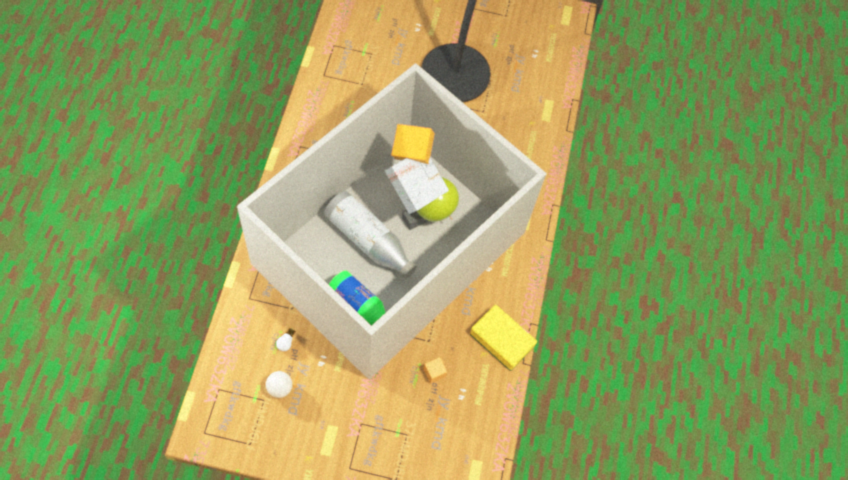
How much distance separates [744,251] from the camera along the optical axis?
244.6 cm

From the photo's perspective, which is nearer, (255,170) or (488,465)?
(488,465)

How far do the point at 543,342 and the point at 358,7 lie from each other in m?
0.91

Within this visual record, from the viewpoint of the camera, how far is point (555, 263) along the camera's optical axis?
2.40m

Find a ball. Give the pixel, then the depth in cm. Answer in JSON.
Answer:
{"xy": [279, 384], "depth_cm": 155.0}

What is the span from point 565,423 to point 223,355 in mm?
934

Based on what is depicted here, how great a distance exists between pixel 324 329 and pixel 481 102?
57.2 centimetres

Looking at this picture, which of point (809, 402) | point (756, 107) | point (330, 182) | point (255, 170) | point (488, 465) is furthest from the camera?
point (756, 107)

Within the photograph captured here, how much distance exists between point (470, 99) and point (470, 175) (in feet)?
0.66

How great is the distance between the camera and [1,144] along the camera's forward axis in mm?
2437

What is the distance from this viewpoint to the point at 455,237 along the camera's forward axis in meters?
1.73

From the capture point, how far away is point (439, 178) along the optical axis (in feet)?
5.31

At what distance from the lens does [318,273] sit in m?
1.68

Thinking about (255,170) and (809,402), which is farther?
(255,170)

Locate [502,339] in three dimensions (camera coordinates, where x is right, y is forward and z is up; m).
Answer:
(0.134, 1.618, -0.170)

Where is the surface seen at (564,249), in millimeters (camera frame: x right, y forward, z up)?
(357, 2414, -24)

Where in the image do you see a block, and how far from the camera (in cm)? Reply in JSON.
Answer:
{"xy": [413, 143], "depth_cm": 158.5}

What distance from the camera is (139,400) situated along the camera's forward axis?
2.17 meters

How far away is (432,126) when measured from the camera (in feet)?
5.63
